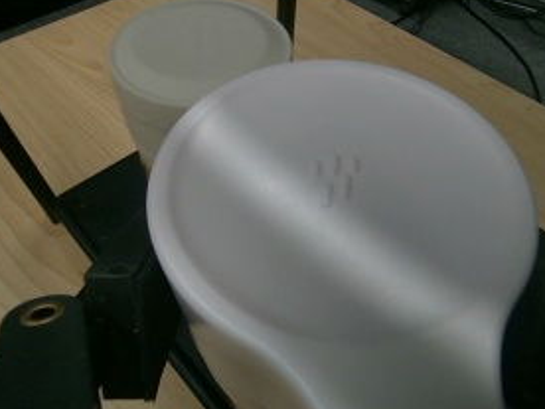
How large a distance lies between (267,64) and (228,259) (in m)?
0.088

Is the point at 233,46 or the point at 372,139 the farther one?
the point at 233,46

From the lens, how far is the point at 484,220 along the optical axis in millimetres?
52

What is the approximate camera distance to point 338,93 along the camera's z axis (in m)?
0.066

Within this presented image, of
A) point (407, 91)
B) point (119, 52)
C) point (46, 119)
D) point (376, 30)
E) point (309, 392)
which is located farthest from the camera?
point (376, 30)

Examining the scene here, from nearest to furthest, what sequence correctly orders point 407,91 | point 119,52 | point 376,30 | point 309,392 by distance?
1. point 309,392
2. point 407,91
3. point 119,52
4. point 376,30

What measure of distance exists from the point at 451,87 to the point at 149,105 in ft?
1.035

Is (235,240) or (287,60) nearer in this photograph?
(235,240)

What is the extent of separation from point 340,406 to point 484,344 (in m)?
0.016

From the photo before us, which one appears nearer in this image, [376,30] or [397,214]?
[397,214]

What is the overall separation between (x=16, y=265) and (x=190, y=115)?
9.28 inches

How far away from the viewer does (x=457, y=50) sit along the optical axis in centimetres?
144.7

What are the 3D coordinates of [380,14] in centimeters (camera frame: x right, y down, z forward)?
(39.8, -69.9, 155.2)

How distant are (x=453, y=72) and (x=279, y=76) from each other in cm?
35.7

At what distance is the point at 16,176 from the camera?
28.8cm

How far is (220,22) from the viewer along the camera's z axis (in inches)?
5.32

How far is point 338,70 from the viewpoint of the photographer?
6.9cm

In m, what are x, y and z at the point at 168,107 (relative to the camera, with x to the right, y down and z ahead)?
(-0.028, -0.026, 0.116)

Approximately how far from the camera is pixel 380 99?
6.5 centimetres

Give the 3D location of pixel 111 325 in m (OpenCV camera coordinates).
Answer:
(-0.025, 0.019, 0.067)

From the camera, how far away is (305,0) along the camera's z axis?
17.01 inches

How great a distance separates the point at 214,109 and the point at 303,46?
34.9 cm

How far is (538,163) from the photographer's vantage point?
31.4 centimetres
